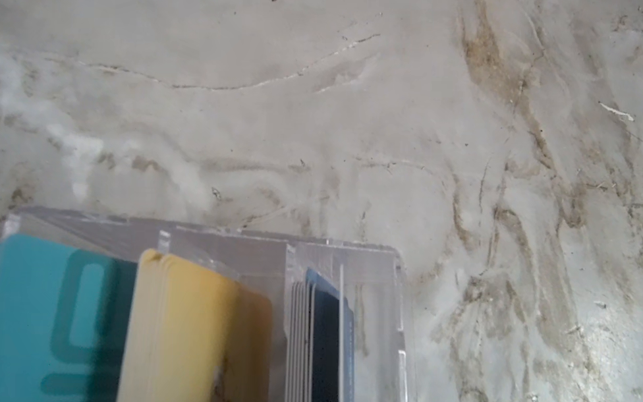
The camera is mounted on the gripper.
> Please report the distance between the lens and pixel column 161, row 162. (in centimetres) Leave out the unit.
18.3
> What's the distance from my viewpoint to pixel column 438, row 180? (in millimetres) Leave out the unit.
196
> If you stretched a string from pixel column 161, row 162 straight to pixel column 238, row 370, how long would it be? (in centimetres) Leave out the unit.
9.3
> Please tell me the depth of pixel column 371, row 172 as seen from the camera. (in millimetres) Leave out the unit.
193
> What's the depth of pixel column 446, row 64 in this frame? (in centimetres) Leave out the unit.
21.8
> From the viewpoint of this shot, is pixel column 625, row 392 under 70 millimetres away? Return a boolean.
false
